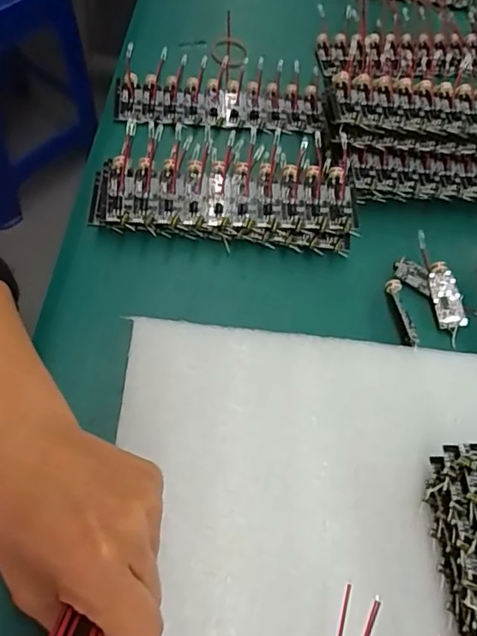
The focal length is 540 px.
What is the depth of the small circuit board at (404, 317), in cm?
33.9
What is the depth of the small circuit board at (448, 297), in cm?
34.6
